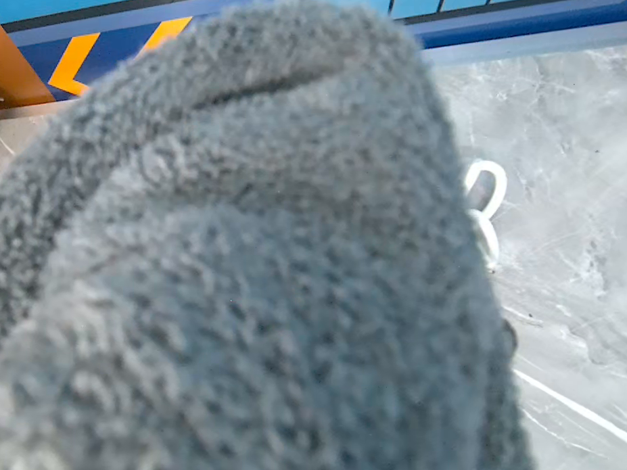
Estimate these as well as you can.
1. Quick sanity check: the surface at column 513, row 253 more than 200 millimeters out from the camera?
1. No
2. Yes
2. Yes
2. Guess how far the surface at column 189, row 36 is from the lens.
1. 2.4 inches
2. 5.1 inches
1. 2.4 inches
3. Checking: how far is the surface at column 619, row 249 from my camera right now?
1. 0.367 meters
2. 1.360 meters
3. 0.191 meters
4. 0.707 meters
1. 0.367 meters
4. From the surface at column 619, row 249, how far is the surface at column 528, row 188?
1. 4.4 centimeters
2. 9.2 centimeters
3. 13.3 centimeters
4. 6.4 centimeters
4. 6.4 centimeters
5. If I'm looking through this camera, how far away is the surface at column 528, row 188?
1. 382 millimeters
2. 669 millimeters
1. 382 millimeters
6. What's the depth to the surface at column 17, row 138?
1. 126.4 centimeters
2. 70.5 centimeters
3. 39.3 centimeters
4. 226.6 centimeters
3. 39.3 centimeters
